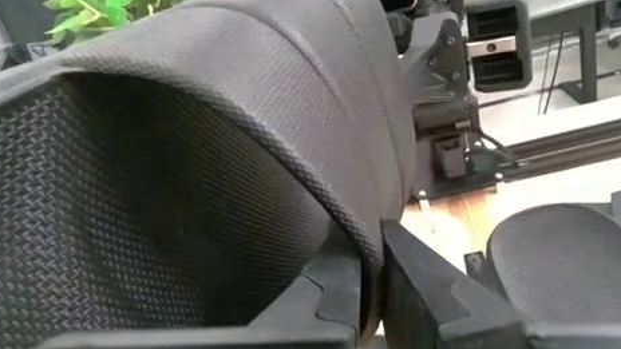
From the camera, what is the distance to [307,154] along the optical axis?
0.08m

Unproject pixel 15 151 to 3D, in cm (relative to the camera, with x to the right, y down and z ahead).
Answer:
(-5.3, -0.4, 7.9)

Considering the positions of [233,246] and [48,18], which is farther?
[48,18]

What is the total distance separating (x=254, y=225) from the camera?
13.6cm

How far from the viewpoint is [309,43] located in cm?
10.2

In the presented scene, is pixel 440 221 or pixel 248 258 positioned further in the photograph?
pixel 440 221

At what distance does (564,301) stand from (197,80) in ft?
0.63

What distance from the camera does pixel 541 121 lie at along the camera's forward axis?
0.72 m

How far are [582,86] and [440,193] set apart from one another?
256.4 centimetres

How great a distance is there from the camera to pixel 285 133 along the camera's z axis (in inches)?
3.16

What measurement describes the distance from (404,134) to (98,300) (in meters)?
0.10

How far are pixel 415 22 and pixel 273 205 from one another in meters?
0.21

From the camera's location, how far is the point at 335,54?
0.361 ft

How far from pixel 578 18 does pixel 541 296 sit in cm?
87.8

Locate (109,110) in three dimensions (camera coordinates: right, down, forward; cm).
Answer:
(-4.3, -1.4, 9.4)

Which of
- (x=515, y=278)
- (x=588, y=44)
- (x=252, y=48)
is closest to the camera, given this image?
(x=252, y=48)

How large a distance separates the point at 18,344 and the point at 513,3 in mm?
304

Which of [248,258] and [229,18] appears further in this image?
[248,258]

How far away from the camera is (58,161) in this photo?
0.09 meters

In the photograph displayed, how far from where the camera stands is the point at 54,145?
0.281 ft

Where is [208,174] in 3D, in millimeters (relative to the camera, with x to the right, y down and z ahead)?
(-29, 0, 124)

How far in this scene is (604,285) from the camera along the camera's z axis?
19.2cm

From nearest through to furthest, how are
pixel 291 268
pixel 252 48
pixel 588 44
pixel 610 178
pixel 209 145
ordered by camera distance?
1. pixel 252 48
2. pixel 209 145
3. pixel 291 268
4. pixel 610 178
5. pixel 588 44
